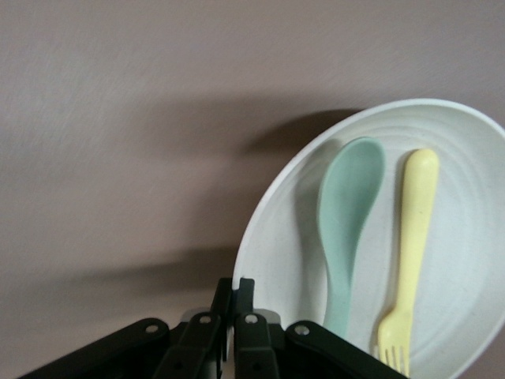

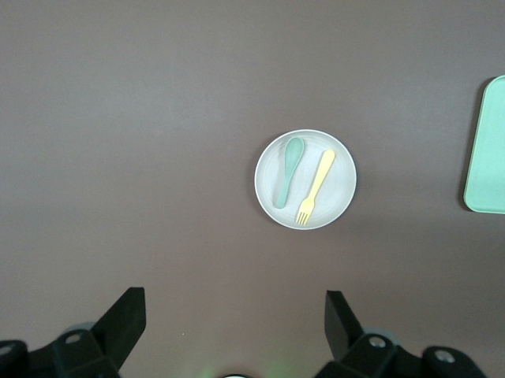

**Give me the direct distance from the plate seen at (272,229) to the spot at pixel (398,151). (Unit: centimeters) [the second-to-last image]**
Around 9.0 centimetres.

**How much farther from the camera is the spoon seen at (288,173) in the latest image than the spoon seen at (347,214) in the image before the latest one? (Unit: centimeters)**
43.7 centimetres.

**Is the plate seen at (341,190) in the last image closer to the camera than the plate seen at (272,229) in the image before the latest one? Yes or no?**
No.

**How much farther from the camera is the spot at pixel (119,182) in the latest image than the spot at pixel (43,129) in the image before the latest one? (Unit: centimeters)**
48.8 centimetres.

